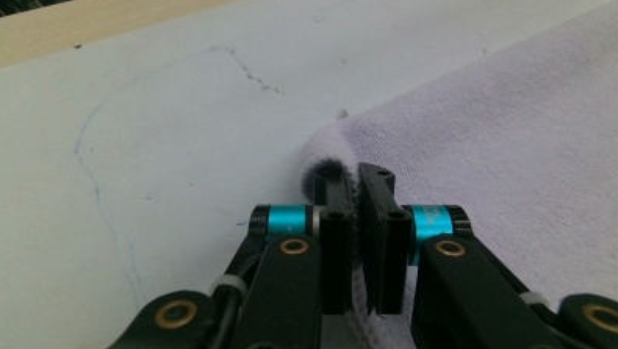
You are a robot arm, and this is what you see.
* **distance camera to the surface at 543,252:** 11.0 centimeters
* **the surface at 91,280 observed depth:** 10.1 centimeters
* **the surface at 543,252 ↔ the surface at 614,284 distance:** 2.2 centimeters
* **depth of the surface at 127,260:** 10.4 centimeters
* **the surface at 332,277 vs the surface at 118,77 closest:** The surface at 332,277
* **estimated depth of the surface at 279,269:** 6.3 centimeters
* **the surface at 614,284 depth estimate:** 10.5 centimeters
